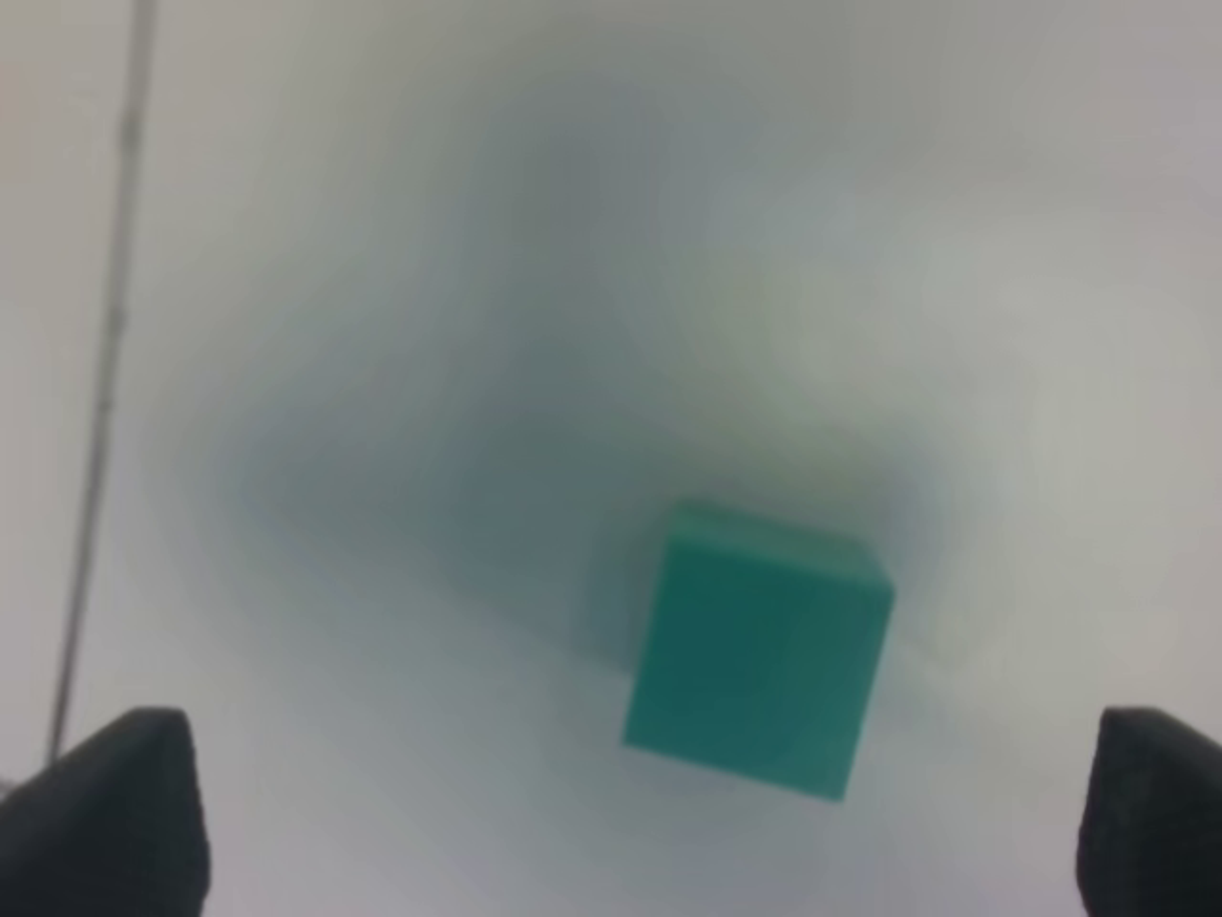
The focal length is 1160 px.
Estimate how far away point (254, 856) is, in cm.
26.1
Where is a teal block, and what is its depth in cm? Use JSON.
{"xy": [770, 610], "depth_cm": 20.0}
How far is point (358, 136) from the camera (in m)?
0.226
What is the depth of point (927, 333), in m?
0.222
